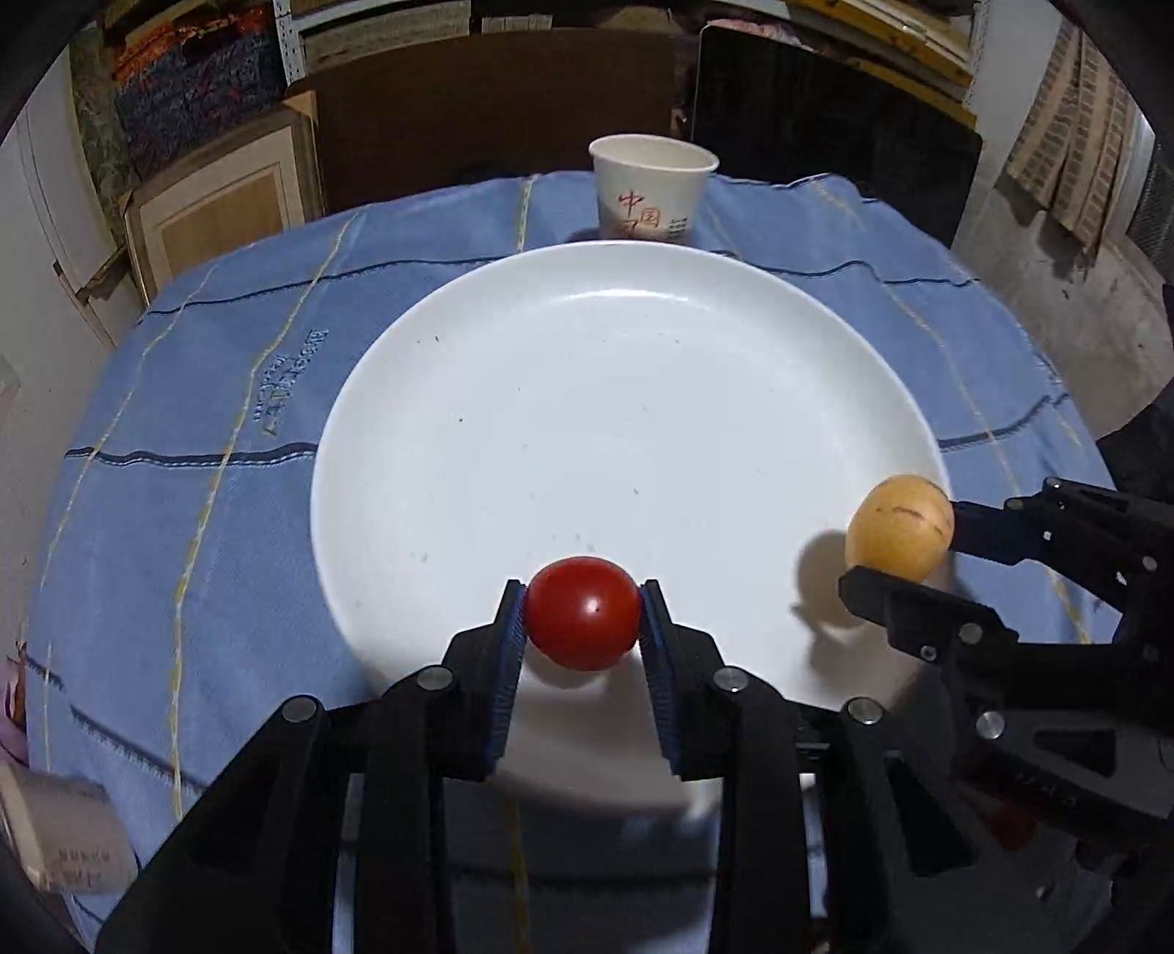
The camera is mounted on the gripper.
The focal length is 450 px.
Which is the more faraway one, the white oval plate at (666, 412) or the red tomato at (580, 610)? The white oval plate sits farther back.
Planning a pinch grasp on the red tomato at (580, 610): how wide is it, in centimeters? I'd estimate 2.9cm.
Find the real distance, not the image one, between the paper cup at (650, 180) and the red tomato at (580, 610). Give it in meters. I'd say 0.211m.
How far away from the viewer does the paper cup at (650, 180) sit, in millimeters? 194mm, roughly.
